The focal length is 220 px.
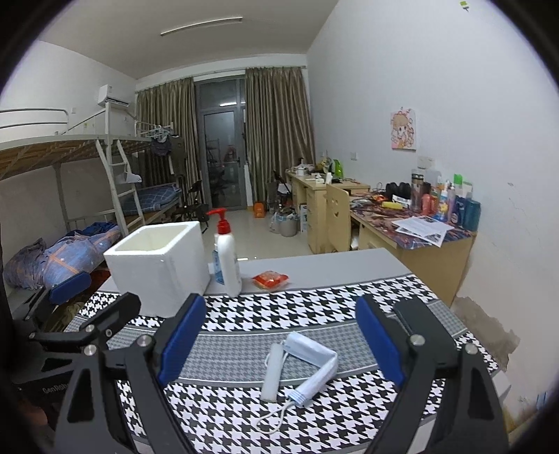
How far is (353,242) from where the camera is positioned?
1.163 meters

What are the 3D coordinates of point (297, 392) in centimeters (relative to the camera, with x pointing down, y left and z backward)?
(19.6, -2.3, -21.9)

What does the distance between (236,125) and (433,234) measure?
3789 mm

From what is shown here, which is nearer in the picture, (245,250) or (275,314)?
(275,314)

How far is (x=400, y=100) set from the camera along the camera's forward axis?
3.741 ft

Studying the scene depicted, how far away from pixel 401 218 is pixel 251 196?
332.2cm

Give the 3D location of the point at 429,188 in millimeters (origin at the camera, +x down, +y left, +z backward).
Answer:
(-288, -864, -993)

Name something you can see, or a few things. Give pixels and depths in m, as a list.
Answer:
- light blue folded face mask (326, 362): 0.252 m
- white rolled strip (273, 370): 0.277 m
- houndstooth mat (314, 307): 0.425 m

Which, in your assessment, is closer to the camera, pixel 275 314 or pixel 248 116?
pixel 275 314

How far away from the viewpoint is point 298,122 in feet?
11.388

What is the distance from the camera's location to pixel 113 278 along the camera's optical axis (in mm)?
354

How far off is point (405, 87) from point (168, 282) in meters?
1.726

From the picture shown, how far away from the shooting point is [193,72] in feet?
9.444

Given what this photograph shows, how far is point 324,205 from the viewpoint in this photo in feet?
6.237

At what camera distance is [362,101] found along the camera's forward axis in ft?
5.564

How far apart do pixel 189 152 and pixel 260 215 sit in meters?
1.773

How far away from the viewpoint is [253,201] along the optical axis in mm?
3914

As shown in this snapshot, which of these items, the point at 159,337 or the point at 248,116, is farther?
the point at 248,116
